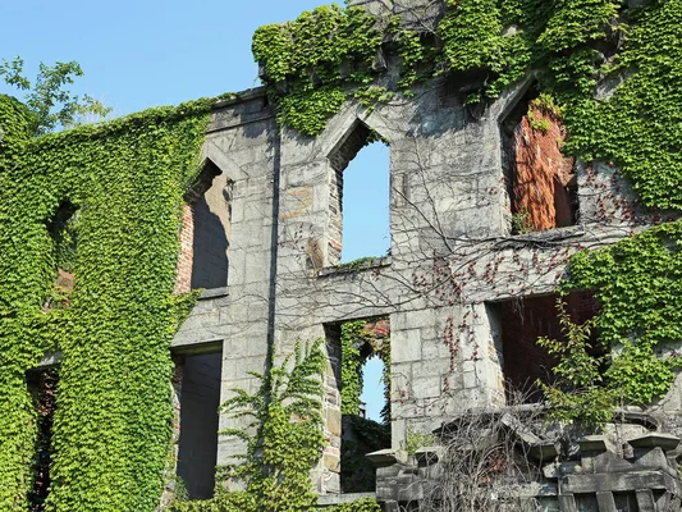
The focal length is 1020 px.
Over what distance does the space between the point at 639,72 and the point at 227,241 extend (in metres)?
9.74

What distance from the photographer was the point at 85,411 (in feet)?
49.4

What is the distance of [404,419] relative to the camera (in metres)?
13.1

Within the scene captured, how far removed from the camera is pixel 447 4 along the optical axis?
14337mm

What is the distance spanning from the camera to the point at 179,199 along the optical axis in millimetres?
16027

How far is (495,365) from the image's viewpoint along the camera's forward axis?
42.9 feet

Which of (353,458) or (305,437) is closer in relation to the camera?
(305,437)

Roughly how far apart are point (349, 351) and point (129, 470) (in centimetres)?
514

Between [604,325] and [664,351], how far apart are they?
76 cm

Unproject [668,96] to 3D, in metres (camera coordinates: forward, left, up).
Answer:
(12.72, -4.11, 2.00)

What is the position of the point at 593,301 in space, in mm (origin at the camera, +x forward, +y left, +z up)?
(15155, -3764, -678)

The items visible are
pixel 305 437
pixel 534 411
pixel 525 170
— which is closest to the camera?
pixel 534 411

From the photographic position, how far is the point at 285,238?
1482 centimetres

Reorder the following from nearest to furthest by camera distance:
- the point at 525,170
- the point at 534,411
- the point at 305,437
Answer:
the point at 534,411 → the point at 305,437 → the point at 525,170

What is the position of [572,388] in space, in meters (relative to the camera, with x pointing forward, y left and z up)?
(12.69, -2.90, -1.66)

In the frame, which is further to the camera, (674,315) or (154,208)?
(154,208)

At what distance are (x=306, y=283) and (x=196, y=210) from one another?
579cm

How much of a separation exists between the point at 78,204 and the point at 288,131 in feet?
12.8

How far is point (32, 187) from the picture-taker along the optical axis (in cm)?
1721

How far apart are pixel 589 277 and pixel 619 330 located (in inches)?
30.3

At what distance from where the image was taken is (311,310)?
1428 centimetres

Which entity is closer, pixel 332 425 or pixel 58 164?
pixel 332 425

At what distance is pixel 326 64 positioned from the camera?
1522cm
